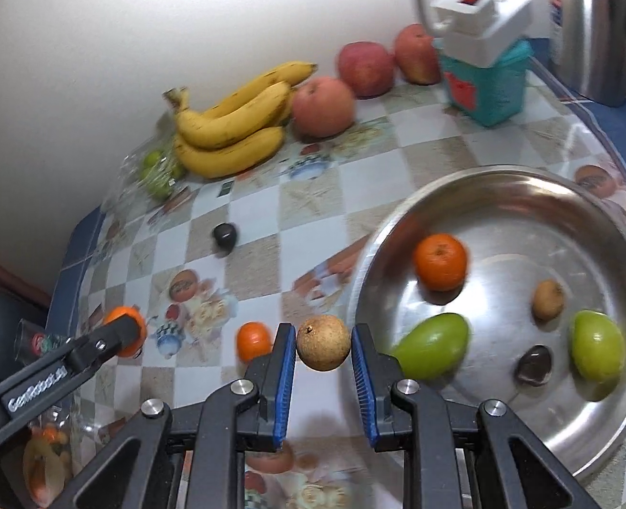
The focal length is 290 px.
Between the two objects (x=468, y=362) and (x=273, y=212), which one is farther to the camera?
(x=273, y=212)

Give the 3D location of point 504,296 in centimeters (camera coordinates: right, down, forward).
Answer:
(13.8, 3.1, 17.8)

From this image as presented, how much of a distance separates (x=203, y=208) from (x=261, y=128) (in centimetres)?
12.5

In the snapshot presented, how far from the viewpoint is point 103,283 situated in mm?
401

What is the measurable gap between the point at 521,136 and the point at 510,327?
19.2 centimetres

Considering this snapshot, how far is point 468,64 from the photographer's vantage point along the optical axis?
0.192 metres

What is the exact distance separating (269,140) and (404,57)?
0.194 metres

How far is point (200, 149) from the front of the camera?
1.179 ft

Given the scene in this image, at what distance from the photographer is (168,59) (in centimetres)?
34.1

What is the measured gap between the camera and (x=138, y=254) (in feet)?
1.257

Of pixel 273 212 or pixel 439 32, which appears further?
pixel 273 212

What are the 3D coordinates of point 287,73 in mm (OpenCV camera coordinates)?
(-32, -224, 312)

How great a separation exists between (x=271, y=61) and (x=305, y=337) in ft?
1.319

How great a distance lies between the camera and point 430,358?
0.157m

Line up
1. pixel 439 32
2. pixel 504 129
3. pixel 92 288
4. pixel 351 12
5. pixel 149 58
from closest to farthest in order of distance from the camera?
pixel 439 32
pixel 504 129
pixel 351 12
pixel 149 58
pixel 92 288

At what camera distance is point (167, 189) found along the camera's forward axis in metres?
0.398

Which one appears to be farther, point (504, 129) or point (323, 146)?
point (323, 146)

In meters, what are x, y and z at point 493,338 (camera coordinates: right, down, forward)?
(0.125, 0.059, 0.170)

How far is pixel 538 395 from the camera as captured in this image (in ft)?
0.451

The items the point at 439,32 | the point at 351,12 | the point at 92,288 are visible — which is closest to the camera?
the point at 439,32

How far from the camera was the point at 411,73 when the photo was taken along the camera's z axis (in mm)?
293

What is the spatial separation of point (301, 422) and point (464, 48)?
32.2 centimetres

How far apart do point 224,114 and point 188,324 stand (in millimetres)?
267
